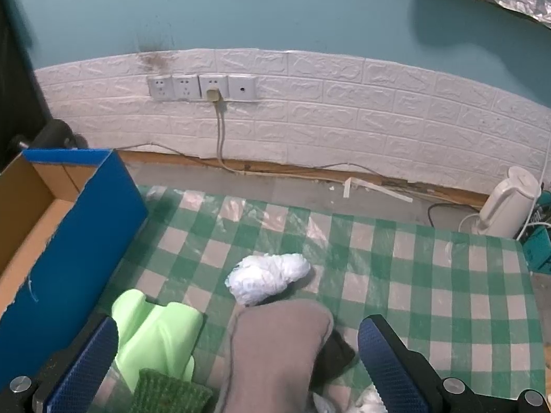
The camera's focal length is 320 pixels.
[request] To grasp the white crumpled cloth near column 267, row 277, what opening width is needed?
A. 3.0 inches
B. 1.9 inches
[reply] B
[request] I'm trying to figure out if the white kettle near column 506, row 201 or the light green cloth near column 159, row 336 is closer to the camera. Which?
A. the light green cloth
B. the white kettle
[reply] A
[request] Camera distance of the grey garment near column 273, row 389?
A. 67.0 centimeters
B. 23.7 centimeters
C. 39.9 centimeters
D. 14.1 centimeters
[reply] B
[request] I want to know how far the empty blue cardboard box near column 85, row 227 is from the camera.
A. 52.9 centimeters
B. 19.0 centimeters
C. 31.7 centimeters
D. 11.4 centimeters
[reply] C
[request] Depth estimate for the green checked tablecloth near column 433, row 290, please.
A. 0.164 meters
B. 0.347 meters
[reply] B
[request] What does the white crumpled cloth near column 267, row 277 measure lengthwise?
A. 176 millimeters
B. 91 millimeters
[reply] B
